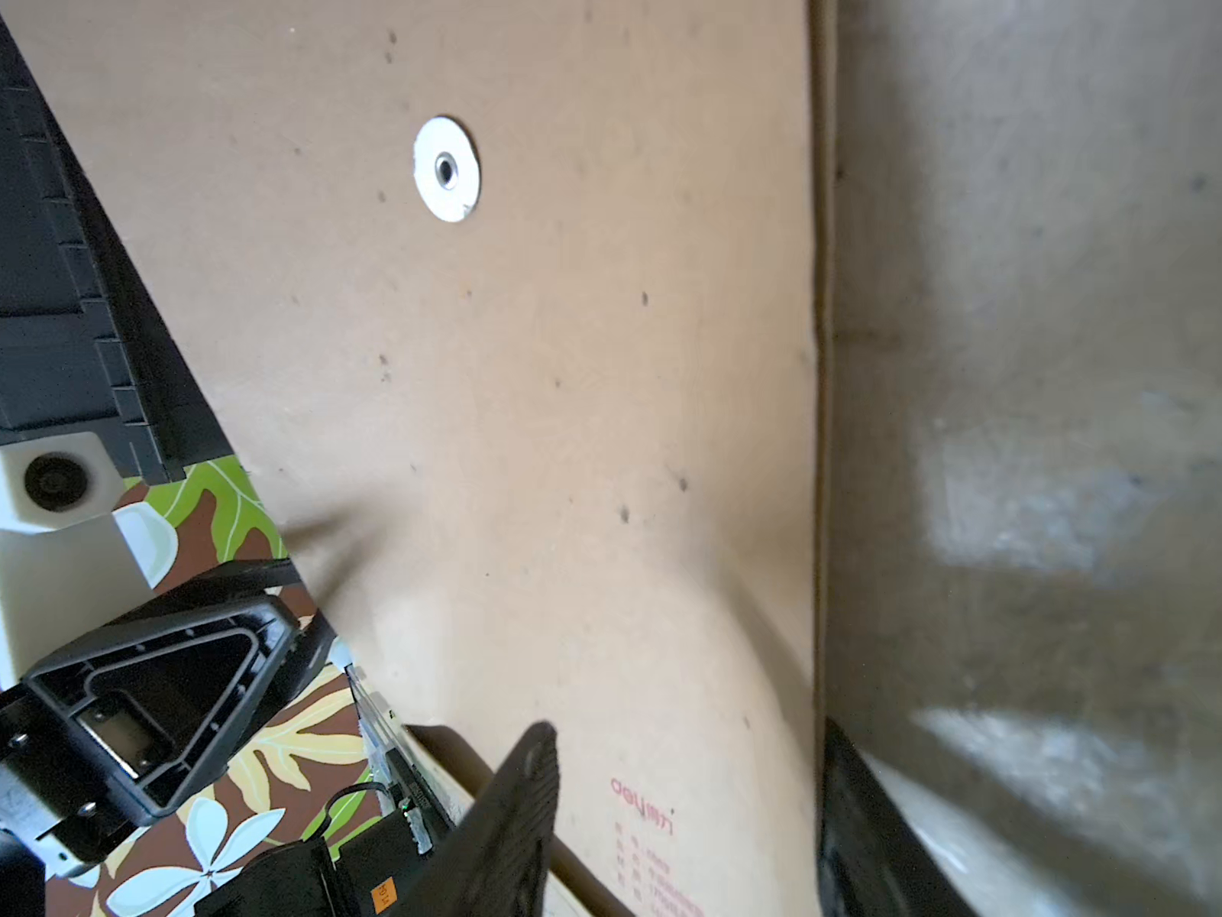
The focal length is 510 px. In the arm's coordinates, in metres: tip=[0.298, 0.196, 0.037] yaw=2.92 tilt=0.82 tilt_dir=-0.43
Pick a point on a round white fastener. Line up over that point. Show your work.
Round white fastener: pixel (447, 170)
Going straight down, the gripper lands at: (743, 698)
Offset right in the picture ~ -0.087 m
Offset up in the picture ~ 0.101 m
Picture right, in the arm's axes = (cos(yaw), sin(yaw)) = (cos(2.92), sin(2.92)) = (-0.976, 0.220)
Picture up, in the arm's axes = (-sin(yaw), cos(yaw)) = (-0.220, -0.976)
Move = offset right * picture right + offset up * picture up = -0.087 * (-0.976, 0.220) + 0.101 * (-0.220, -0.976) = (0.063, -0.118) m
Goal = tip + move = (0.298, 0.196) + (0.063, -0.118) = (0.361, 0.078) m
Distance to move = sqrt(0.063**2 + (-0.118)**2) = 0.134 m
Lined up before moving (within 0.02 m)? 0.134 >= 0.02, so no
